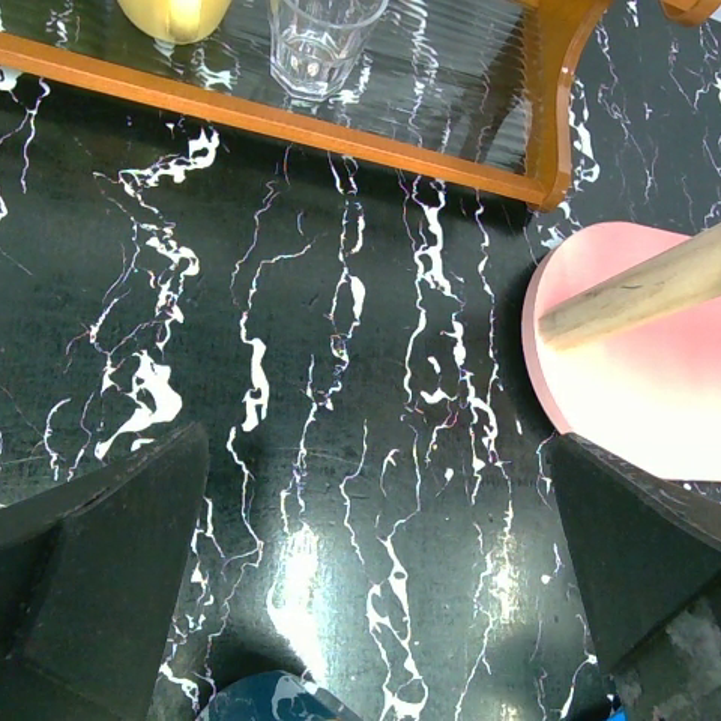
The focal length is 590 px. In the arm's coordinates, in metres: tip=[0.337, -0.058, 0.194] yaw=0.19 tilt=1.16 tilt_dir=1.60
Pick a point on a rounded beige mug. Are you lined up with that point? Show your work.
Rounded beige mug: pixel (193, 23)
Where the gripper would land, going straight down: (266, 485)
Error right in the image ≈ -0.063 m
Error up in the image ≈ 0.241 m
Image right, in the arm's axes = (cos(yaw), sin(yaw)) = (cos(0.19), sin(0.19)) = (0.982, 0.189)
Image up, in the arm's axes = (-sin(yaw), cos(yaw)) = (-0.189, 0.982)
Move = error right × image right + error up × image up = -0.063 × (0.982, 0.189) + 0.241 × (-0.189, 0.982) = (-0.107, 0.225) m
Target = tip + move = (0.337, -0.058) + (-0.107, 0.225) = (0.230, 0.167) m
Length of the move = √((-0.107)² + 0.225²) = 0.249 m
Lined up (within 0.02 m)? 0.249 ≥ 0.02, so no
